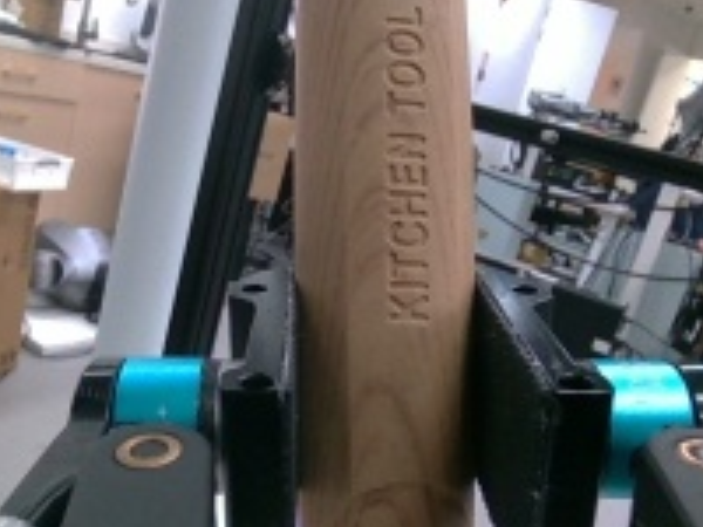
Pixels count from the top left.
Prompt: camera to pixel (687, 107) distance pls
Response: 287.5 cm

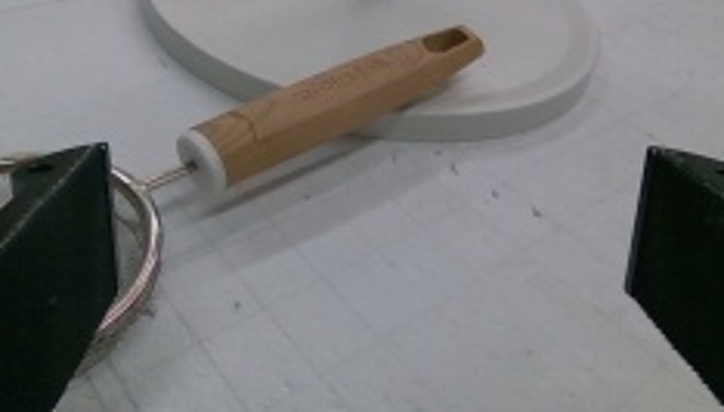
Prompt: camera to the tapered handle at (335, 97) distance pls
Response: 20.6 cm

